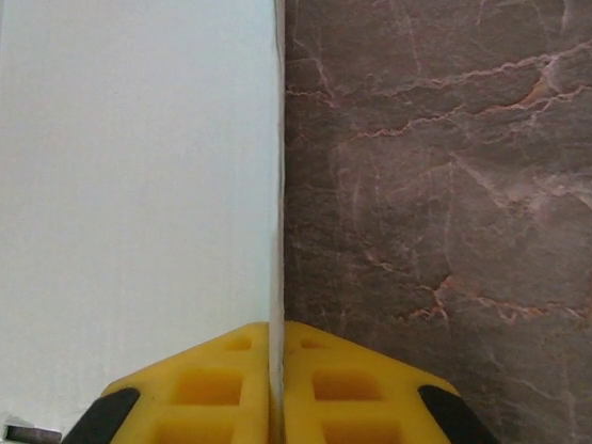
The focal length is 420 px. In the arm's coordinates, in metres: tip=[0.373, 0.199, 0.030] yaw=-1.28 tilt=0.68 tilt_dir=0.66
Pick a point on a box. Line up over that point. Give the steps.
Box: at (107, 83)
Where the gripper would land: (290, 332)
Error right in the picture ≈ -0.056 m
Error up in the picture ≈ 0.071 m
Picture right, in the arm's axes = (cos(yaw), sin(yaw)) = (cos(-1.28), sin(-1.28)) = (0.287, -0.958)
Picture up, in the arm's axes = (-sin(yaw), cos(yaw)) = (0.958, 0.287)
Move = error right × picture right + error up × picture up = -0.056 × (0.287, -0.958) + 0.071 × (0.958, 0.287) = (0.052, 0.074) m
New position = tip + move = (0.373, 0.199) + (0.052, 0.074) = (0.425, 0.273) m
Length of the move = √(0.052² + 0.074²) = 0.090 m
Lined up before moving (within 0.02 m)? 0.090 ≥ 0.02, so no
